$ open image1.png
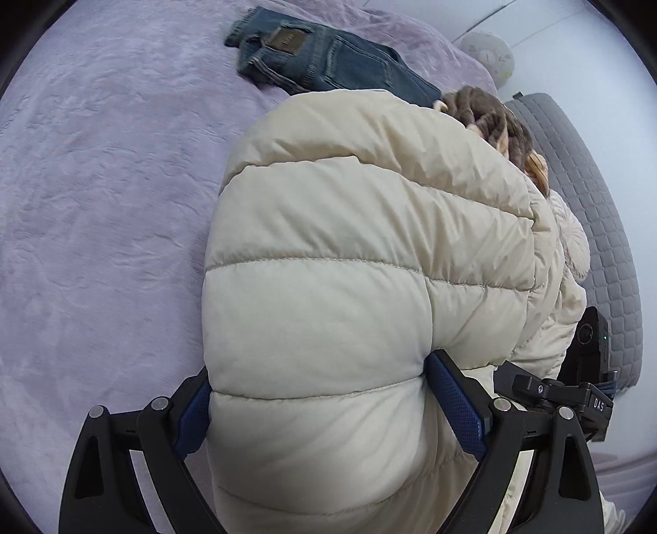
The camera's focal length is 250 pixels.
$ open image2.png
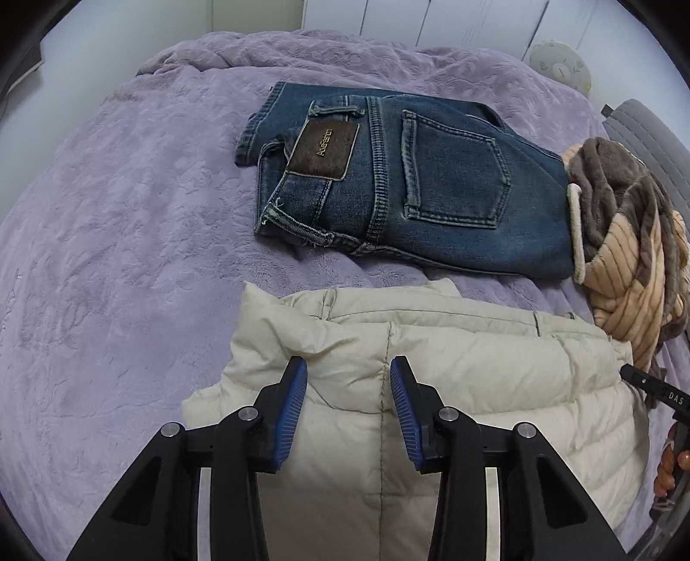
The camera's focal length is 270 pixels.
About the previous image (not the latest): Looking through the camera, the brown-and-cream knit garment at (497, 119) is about 370 millimeters away.
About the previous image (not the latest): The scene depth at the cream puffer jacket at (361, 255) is 91 millimeters.
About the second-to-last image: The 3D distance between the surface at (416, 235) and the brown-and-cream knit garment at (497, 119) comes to 530 millimeters.
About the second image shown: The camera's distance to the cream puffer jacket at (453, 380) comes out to 124 millimeters.
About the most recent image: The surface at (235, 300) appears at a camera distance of 187 millimeters.
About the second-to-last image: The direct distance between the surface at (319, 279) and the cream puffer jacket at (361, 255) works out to 18 millimeters.
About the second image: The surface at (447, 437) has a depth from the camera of 65 millimeters.
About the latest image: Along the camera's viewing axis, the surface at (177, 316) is 172 millimeters out.
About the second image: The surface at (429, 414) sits 75 millimeters from the camera.
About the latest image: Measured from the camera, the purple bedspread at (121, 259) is 181 millimeters away.
